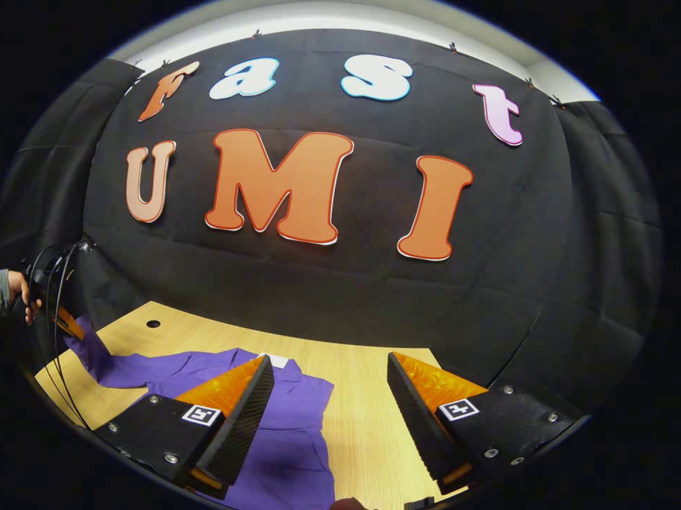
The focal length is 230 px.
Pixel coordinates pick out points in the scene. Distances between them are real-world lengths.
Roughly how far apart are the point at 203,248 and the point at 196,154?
31.0 cm

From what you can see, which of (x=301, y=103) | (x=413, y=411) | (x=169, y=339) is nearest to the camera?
(x=413, y=411)

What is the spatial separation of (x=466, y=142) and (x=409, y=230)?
12.62 inches

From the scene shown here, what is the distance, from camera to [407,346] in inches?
27.65

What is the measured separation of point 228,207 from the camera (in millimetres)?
518

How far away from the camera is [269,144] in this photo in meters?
0.464

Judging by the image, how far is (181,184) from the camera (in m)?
0.494

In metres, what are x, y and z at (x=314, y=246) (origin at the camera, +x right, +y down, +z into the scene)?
(-0.064, -0.025, 0.561)

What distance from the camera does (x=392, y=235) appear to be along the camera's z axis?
54.9cm

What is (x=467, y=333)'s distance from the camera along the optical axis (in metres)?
0.674

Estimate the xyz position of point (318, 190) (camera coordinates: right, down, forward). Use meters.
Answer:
(-0.048, -0.170, 0.503)

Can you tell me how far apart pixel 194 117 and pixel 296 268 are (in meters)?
0.601

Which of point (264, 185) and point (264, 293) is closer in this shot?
point (264, 185)

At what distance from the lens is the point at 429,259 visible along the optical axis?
1.880 feet

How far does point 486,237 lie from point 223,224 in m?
0.721

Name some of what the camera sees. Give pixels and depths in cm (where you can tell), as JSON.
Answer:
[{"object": "sleeve", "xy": [98, 354]}, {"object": "garment", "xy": [294, 418], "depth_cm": 33.9}]

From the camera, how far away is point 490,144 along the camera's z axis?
446 mm

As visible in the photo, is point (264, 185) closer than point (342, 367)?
Yes
